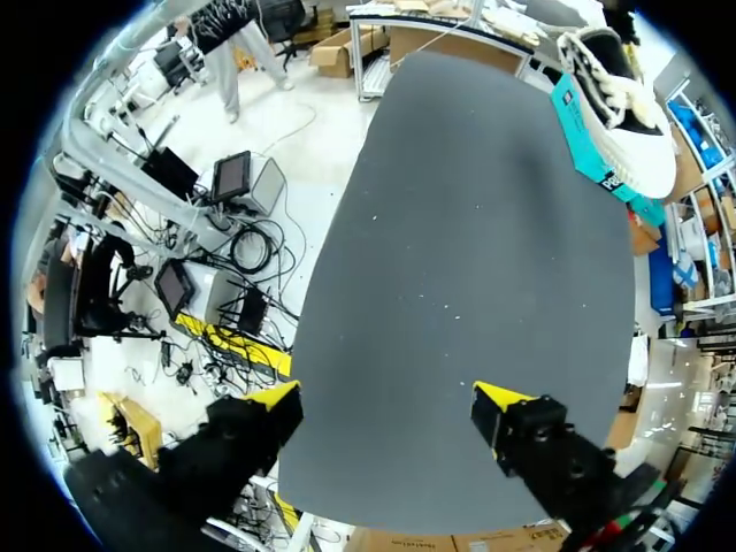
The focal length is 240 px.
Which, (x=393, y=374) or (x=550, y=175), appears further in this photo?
(x=550, y=175)

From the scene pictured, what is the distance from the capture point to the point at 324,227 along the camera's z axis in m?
1.04

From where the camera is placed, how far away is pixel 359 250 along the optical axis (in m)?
0.35

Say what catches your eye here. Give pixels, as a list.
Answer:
- sneaker [621,102]

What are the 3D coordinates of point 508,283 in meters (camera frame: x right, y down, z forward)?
(0.195, -0.016, 0.341)

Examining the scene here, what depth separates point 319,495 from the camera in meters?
0.29

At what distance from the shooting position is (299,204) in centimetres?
106.1

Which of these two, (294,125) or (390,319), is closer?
(390,319)

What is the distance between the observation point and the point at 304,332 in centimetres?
33.2

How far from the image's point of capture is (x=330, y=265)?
346mm

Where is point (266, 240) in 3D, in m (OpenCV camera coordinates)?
(-0.542, -0.243, 1.003)

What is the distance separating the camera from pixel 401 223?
0.35m

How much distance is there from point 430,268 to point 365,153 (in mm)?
235

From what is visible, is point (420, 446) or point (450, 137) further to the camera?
point (450, 137)

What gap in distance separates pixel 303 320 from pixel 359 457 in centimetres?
22.7

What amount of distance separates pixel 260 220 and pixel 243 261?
21.5 centimetres

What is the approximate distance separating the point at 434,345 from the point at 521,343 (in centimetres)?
14.4

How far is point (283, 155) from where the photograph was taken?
1.18 meters
